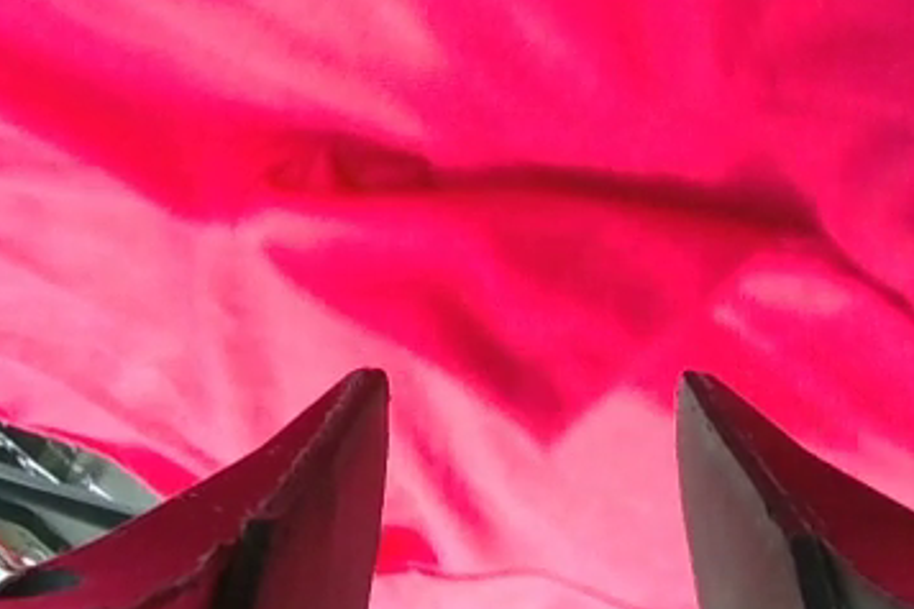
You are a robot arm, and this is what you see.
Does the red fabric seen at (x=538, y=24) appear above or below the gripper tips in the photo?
above
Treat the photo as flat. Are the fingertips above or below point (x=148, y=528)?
above
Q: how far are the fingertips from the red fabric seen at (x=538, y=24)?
53 mm
